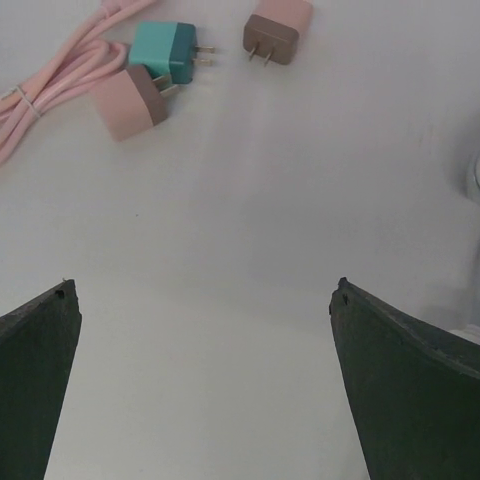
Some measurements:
1. If the robot clears objects from left to right in the image, which does it pick first, the brown plug at (x=277, y=26) or the pink plug at (x=130, y=102)?
The pink plug
2. To blur out the pink plug at (x=130, y=102) for privacy, which half of the image should I blur, right or left?
Left
3. If a vertical line is drawn on the image halfway between the teal plug at (x=168, y=51) and the brown plug at (x=277, y=26), is the teal plug at (x=168, y=51) to its right or left?
Left
4. Treating the picture as a map oriented with north at the top, which is further south: the brown plug at (x=277, y=26) or the pink plug at (x=130, y=102)?
The pink plug
